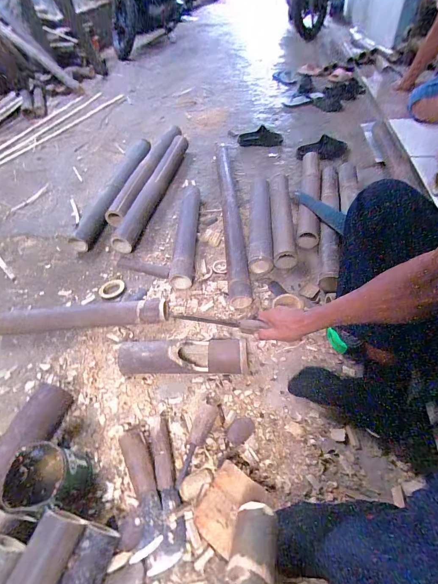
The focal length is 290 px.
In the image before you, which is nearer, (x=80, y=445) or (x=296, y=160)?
(x=80, y=445)

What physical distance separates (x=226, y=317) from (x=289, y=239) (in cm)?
34.6

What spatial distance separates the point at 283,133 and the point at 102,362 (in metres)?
1.40

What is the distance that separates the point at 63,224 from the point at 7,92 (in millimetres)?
1314

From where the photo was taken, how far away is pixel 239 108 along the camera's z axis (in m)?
1.69

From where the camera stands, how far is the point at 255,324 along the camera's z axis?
65.0cm

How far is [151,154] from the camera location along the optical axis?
4.694 ft

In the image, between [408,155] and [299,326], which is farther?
[408,155]

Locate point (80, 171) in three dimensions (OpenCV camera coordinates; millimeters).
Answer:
(-685, -593, 1426)

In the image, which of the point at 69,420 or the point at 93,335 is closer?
the point at 69,420

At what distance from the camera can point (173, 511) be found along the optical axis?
1.694 feet

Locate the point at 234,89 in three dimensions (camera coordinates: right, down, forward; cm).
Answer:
(9.4, -122.7, 174.6)

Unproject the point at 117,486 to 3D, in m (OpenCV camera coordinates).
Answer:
(-0.197, 0.378, 0.552)

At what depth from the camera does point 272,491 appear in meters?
0.53

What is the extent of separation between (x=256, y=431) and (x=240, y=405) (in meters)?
0.06

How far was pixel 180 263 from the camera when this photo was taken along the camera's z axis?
0.87 metres

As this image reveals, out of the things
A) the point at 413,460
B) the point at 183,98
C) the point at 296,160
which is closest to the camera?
the point at 413,460

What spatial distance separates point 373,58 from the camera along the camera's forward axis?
5.949 ft

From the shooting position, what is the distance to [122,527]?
50.5 centimetres

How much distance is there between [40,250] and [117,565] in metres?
0.95

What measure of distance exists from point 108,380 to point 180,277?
33.6 cm

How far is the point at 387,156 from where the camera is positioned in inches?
45.18

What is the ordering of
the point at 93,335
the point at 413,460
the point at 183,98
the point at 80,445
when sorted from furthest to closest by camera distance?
the point at 183,98 → the point at 93,335 → the point at 80,445 → the point at 413,460
